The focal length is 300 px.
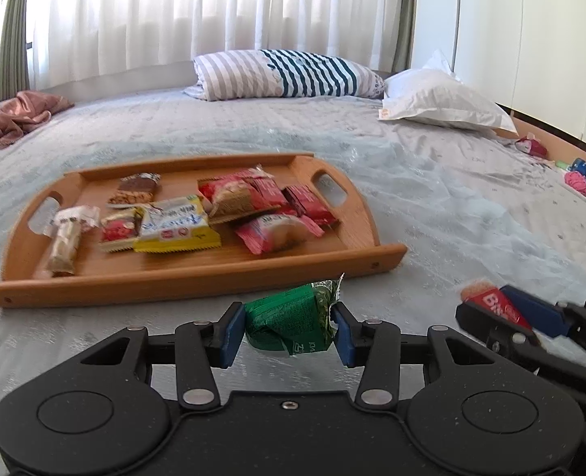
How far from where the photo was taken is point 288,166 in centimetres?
42.8

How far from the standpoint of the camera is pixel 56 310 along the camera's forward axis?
17.8 cm

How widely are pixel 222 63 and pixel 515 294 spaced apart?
123.9 centimetres

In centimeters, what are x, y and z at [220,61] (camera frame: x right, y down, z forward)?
(-29.6, -71.6, 106.4)

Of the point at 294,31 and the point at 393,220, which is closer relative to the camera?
the point at 393,220

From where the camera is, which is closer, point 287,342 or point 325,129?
point 287,342

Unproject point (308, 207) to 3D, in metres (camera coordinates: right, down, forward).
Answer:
(0.015, -0.030, 0.293)

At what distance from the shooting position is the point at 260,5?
1237 millimetres

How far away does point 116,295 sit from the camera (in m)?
0.19

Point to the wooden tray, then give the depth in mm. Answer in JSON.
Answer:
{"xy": [194, 278], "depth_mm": 201}

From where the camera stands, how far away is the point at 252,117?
77.7cm

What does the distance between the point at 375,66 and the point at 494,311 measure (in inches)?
73.26

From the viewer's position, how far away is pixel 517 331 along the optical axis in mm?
110

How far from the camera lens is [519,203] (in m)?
0.42

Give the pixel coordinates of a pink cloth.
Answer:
(23, 116)

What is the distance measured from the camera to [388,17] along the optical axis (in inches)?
57.02

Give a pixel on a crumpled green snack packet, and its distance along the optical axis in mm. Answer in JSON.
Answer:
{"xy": [291, 323], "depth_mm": 132}

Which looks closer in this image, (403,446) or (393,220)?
(403,446)

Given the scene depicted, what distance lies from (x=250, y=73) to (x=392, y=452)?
4.044 feet

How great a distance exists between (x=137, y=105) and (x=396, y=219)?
42.04 inches

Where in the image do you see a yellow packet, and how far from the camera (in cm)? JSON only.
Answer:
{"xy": [176, 229], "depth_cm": 24.3}

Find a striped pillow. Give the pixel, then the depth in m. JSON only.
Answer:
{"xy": [287, 75], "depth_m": 1.127}

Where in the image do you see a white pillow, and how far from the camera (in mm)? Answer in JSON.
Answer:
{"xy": [442, 97], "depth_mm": 841}
